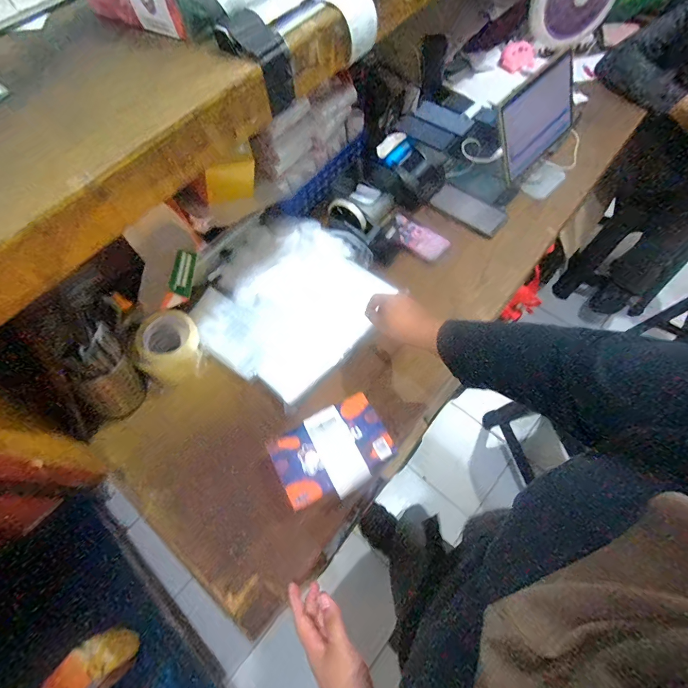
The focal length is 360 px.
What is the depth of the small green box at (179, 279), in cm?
64.6
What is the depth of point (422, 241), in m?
0.81
